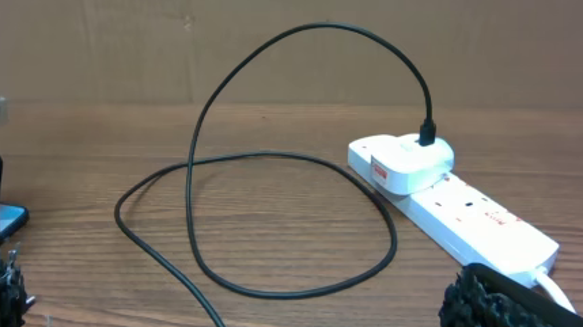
- How long is a straight line from the fingertips to the power strip? Tell me briefly.
- The power strip sits 0.302 m from the gripper's fingertips.
